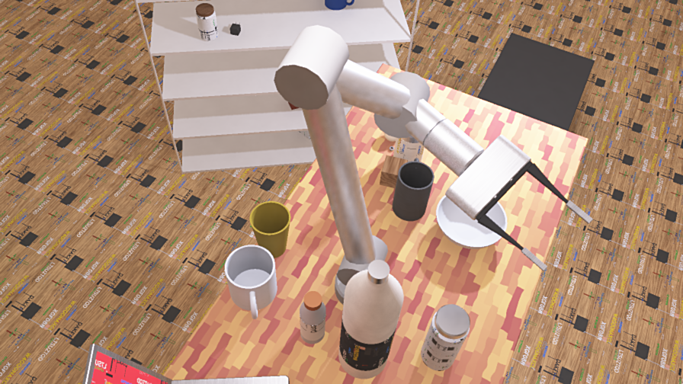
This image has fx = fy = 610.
So how far is the mug at pixel (x=251, y=273) from the surface at (x=277, y=275)?
0.048 metres
Distance of the bottle at pixel (x=369, y=320) from the lens?
0.876 metres
Is the mug at pixel (x=251, y=273) or is the surface at (x=545, y=272) the farther one from the camera?
the surface at (x=545, y=272)
Is the cube at pixel (x=391, y=171) in excess of 0.6 metres from the lens?
yes
What distance is the surface at (x=457, y=281) from the camera at?
1.187 metres
Could you estimate how far the surface at (x=250, y=281) is from the camera?
1.163 metres
